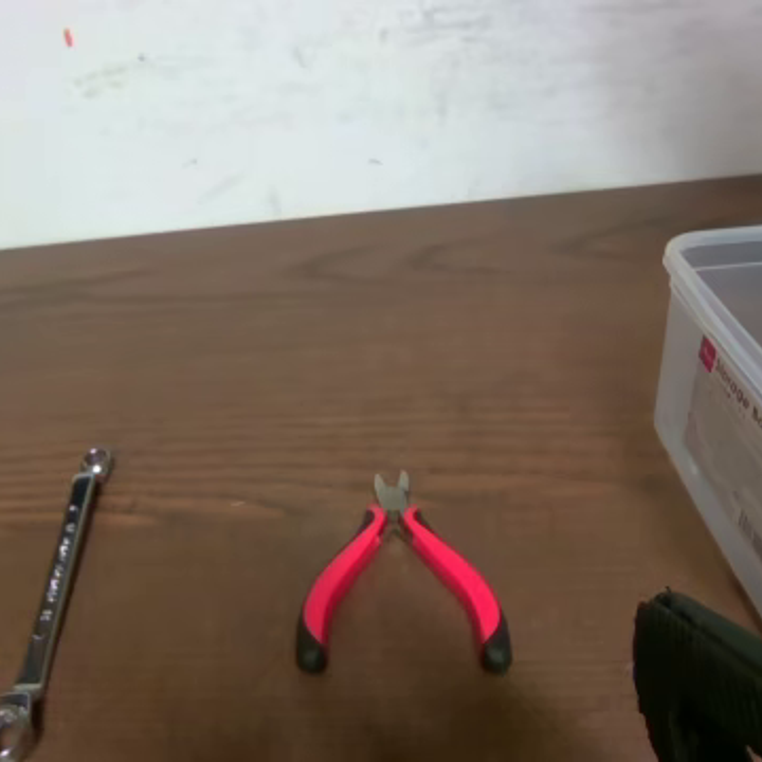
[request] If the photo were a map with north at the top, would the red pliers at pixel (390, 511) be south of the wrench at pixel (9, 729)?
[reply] No
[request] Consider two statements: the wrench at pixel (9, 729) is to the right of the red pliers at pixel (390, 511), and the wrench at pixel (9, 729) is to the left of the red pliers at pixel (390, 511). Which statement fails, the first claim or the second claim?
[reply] The first claim
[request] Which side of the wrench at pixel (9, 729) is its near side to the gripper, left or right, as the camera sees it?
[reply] Right
